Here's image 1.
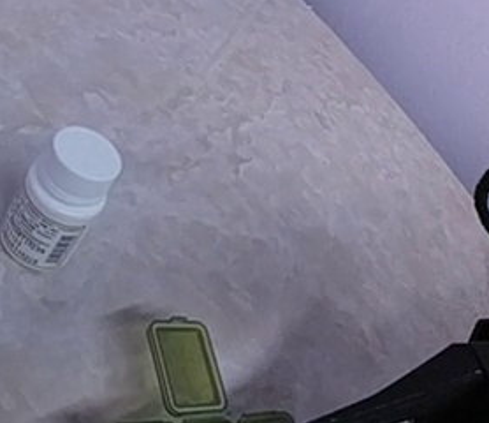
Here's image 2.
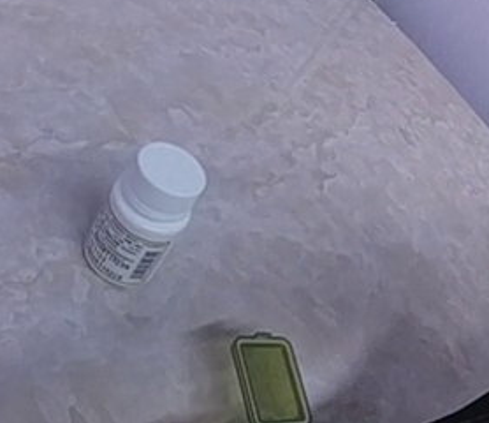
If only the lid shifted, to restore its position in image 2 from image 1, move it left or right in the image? right
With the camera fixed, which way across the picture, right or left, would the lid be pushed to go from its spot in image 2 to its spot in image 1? left
